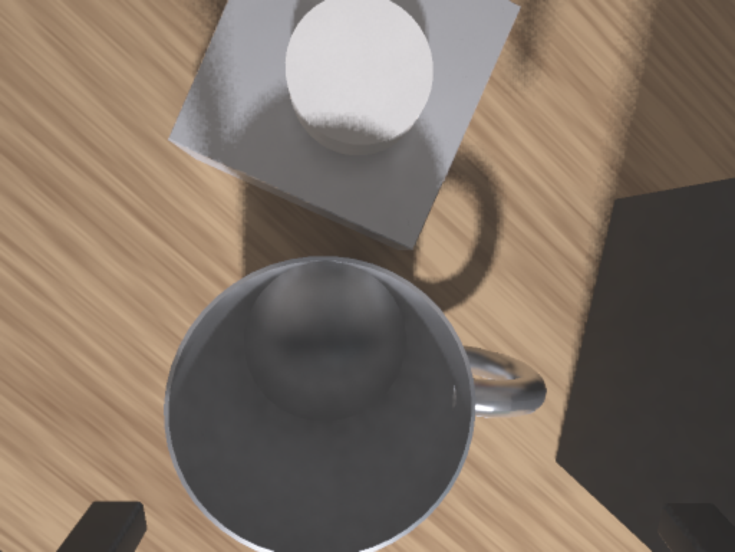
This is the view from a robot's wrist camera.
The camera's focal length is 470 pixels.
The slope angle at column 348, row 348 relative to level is 0°.
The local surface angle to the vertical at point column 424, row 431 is 1°.
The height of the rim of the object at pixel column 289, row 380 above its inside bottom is 3.3 in.
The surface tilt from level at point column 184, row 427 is 89°.
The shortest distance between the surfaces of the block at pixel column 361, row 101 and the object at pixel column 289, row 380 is 0.5 in.
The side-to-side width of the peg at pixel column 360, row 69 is 1.8 in.
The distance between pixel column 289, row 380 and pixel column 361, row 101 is 4.4 in.
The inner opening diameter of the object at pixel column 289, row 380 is 2.7 in.
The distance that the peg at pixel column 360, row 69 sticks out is 0.7 in.
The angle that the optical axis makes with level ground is 84°.
